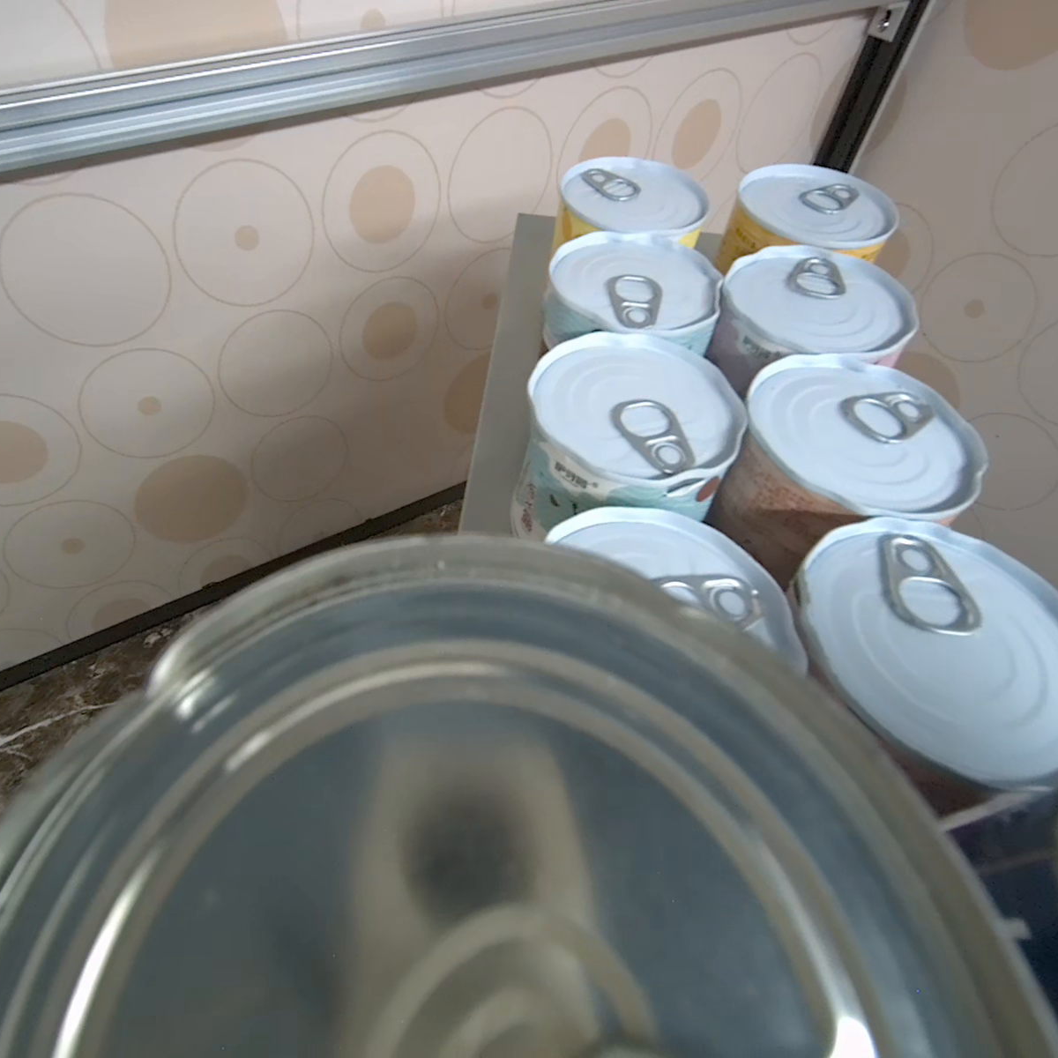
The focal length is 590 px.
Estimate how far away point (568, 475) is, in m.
0.20
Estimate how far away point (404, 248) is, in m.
0.52
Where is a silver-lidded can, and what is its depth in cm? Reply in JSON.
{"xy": [628, 284], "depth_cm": 25.1}
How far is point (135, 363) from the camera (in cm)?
47.3
